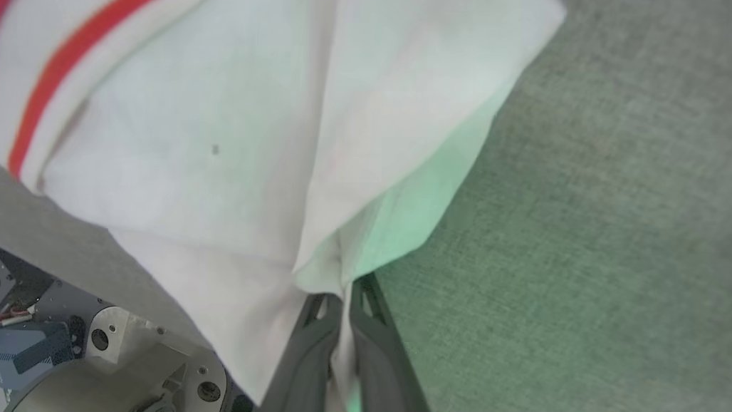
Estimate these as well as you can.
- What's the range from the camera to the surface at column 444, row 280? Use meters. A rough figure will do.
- Approximately 0.10 m
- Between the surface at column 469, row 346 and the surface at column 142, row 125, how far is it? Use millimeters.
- Approximately 110 mm
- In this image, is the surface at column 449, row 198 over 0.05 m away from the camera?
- Yes
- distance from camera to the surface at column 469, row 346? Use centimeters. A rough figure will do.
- Approximately 10 cm
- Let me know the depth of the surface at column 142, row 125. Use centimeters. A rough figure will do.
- Approximately 9 cm
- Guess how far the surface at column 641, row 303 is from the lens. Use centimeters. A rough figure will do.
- Approximately 9 cm
